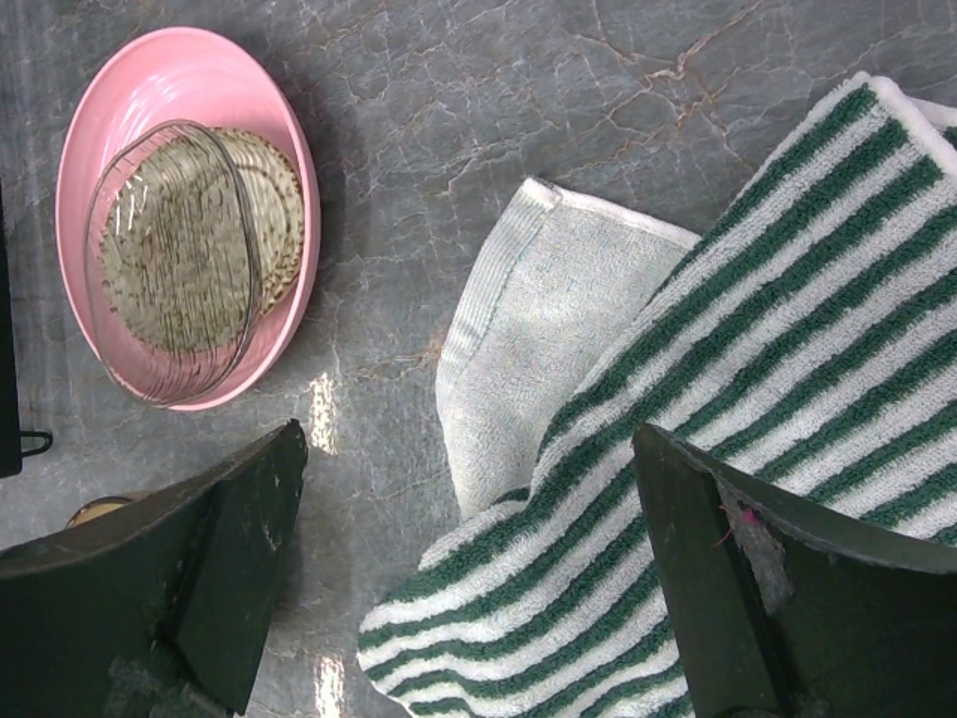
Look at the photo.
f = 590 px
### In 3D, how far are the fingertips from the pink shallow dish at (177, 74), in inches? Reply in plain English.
From the end effector fingertips to the pink shallow dish at (177, 74) it is 11.5 in.

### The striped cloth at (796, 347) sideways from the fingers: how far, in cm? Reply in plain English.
The side offset from the fingertips to the striped cloth at (796, 347) works out to 11.2 cm right.

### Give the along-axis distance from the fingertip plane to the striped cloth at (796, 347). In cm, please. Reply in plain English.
The striped cloth at (796, 347) lies ahead of the gripper tips, along the gripper axis, by 5.1 cm.

